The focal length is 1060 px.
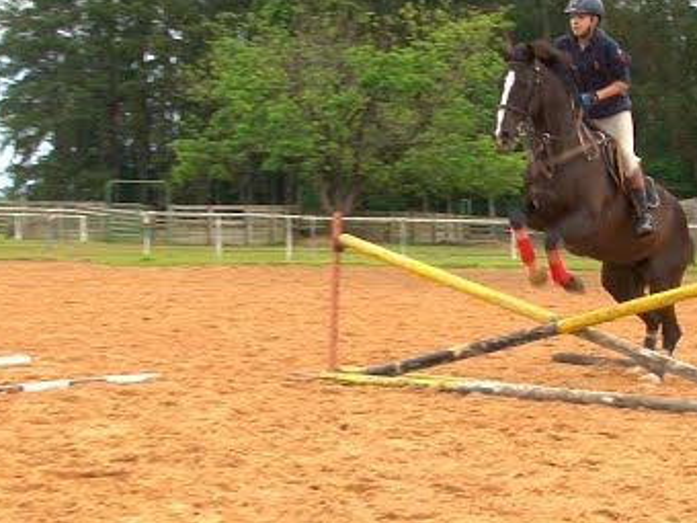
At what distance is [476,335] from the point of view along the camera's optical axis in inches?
476

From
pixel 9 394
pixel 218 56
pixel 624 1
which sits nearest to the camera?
pixel 9 394

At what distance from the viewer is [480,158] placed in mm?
32965

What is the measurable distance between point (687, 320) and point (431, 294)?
544 centimetres

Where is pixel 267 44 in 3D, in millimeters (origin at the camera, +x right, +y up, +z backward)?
(-2686, 7213, -35033)

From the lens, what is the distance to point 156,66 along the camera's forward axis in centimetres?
5447

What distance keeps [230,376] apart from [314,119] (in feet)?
82.9

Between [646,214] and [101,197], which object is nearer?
[646,214]

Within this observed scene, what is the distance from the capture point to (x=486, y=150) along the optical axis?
33.2 meters

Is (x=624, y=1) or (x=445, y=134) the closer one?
(x=445, y=134)

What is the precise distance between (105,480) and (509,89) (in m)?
4.17

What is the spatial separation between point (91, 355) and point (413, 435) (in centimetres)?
416

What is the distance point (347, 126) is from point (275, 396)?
85.7ft

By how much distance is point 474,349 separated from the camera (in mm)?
7488

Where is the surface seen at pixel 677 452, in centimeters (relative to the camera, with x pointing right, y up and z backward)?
(178, -103, -573)

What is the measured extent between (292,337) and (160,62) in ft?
149

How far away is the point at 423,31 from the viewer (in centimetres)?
3694

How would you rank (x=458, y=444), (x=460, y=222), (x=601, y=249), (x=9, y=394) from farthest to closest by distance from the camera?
1. (x=460, y=222)
2. (x=601, y=249)
3. (x=9, y=394)
4. (x=458, y=444)

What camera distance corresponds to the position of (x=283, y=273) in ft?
70.8

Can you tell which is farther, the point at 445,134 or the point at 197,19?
the point at 197,19

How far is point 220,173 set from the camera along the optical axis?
123ft

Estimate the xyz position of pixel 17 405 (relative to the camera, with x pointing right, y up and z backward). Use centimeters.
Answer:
(-204, -88, -660)

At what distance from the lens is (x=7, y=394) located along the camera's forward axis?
697 centimetres
